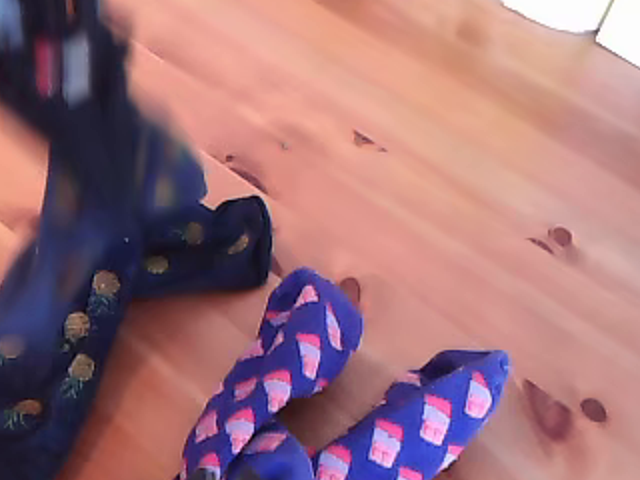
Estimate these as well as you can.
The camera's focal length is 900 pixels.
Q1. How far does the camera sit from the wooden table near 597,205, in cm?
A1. 63.2

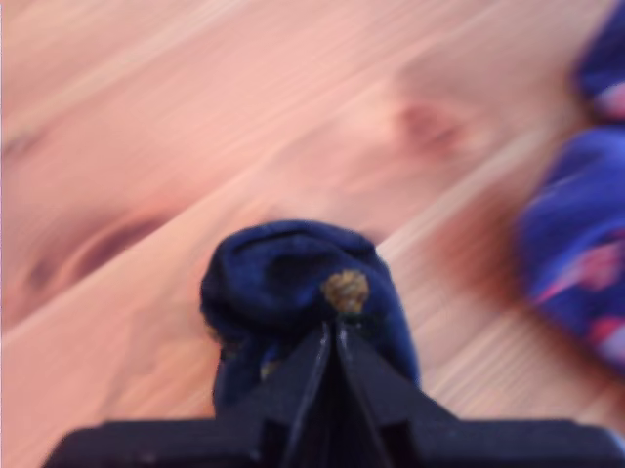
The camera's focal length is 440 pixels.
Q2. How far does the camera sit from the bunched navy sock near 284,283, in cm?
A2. 12.4

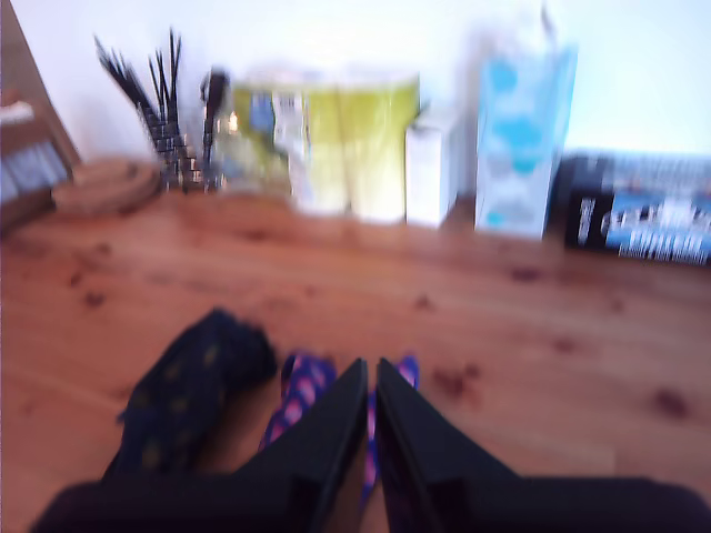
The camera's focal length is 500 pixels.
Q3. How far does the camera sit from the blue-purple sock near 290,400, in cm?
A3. 41.8

